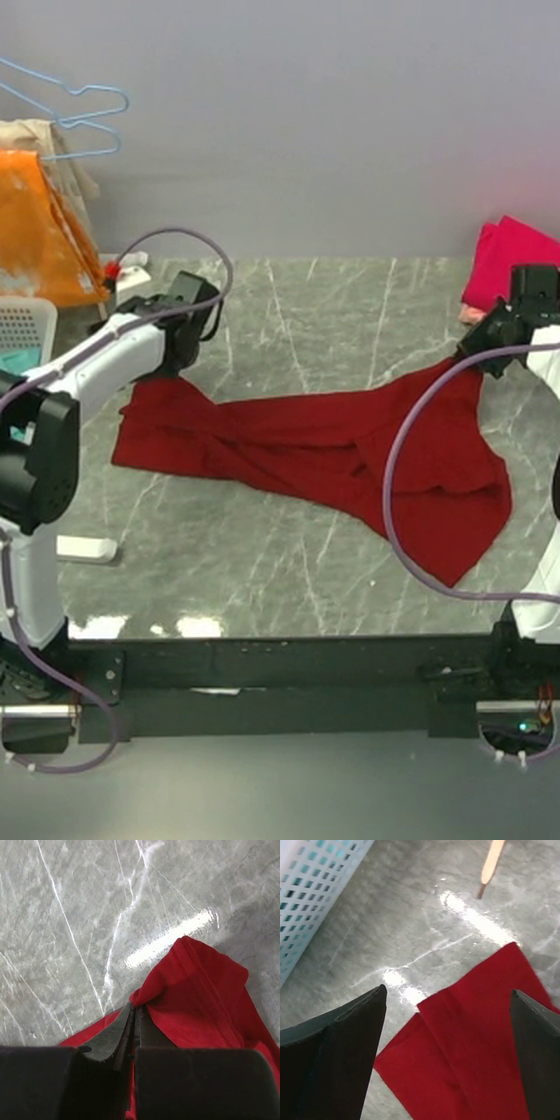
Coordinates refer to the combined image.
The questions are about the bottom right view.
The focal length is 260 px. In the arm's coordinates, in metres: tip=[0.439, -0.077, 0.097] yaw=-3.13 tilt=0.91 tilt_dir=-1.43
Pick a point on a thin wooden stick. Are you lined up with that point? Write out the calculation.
Thin wooden stick: pixel (496, 847)
Where the gripper would land if it went straight down: (465, 985)
Error right in the image ≈ 0.025 m
Error up in the image ≈ 0.121 m
Image right, in the arm's axes = (cos(yaw), sin(yaw)) = (cos(-3.13), sin(-3.13)) = (-1.000, -0.012)
Image up, in the arm's axes = (-sin(yaw), cos(yaw)) = (0.012, -1.000)
Move = error right * image right + error up * image up = 0.025 * (-1.000, -0.012) + 0.121 * (0.012, -1.000) = (-0.024, -0.121) m
Target = tip + move = (0.439, -0.077) + (-0.024, -0.121) = (0.415, -0.198) m
Length of the move = sqrt((-0.024)^2 + (-0.121)^2) = 0.123 m
Lined up (within 0.02 m)? 0.123 >= 0.02, so no
